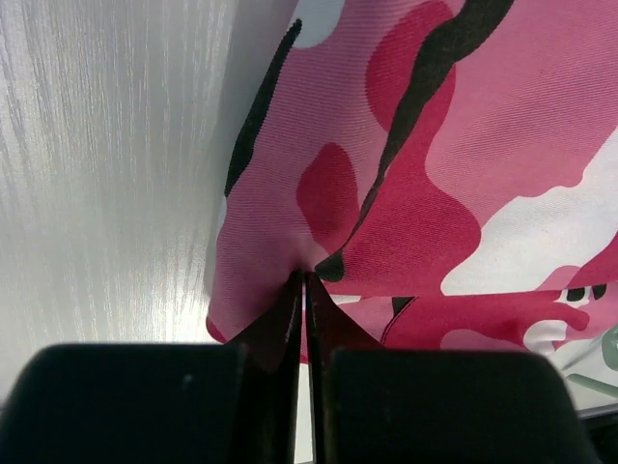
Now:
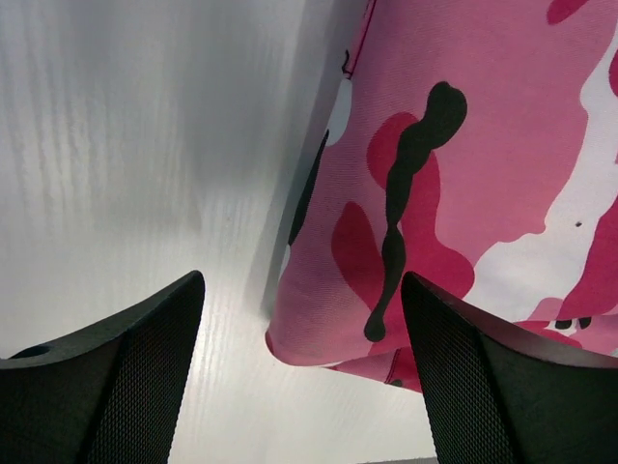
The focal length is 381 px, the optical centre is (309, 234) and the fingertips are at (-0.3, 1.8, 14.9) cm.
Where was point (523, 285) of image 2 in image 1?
[539, 251]
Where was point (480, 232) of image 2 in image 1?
[494, 179]
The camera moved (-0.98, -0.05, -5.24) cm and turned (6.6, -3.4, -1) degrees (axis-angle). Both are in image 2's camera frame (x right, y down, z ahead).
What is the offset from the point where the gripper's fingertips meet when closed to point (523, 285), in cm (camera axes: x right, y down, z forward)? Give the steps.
Same point in image 1: (539, 251)
Lens distortion: small
Without the rotation = (539, 251) rotated by (-6.6, 3.4, 1) degrees = (574, 301)
Parallax in x = 574 - 523 = 51 px
Pixels from centre = 574 - 309 = 265 px
Depth = (focal length * move right - pixels from centre * move ahead) / parallax = (381 * (-0.98) - 265 * (-5.24)) / 51 = (-373.38 - (-1388.6)) / 51 = 1015.22 / 51 = 19.9 cm
Right of the camera ~ 11.3 cm
Down from the camera ~ 2.7 cm
From the fingertips = (right, down, depth) - fingertips = (11.3, 2.7, 19.9) - (-0.3, 1.8, 14.9) = (11.6, 0.9, 5.0) cm
Is that point where the fingertips would close? no
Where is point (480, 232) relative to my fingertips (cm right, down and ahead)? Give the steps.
Same point in image 1: (494, 179)
Lens distortion: small
Without the rotation = (494, 179) rotated by (-6.6, 3.4, 1) degrees = (521, 226)
Parallax in x = 521 - 480 = 41 px
Pixels from centre = 521 - 309 = 212 px
Depth = (focal length * move right - pixels from centre * move ahead) / parallax = (381 * (-0.98) - 212 * (-5.24)) / 41 = (-373.38 - (-1110.88)) / 41 = 737.5 / 41 = 18.0 cm
Right of the camera = (x - centre x) * depth / focal length = (480 - 309) * 18.0 / 381 = 8.1 cm
Down from the camera = (y - centre y) * depth / focal length = (232 - 234) * 18.0 / 381 = -0.1 cm
From the fingertips = (right, down, depth) - fingertips = (8.1, -0.1, 18.0) - (-0.3, 1.8, 14.9) = (8.4, -1.9, 3.1) cm
Is that point where the fingertips would close? no
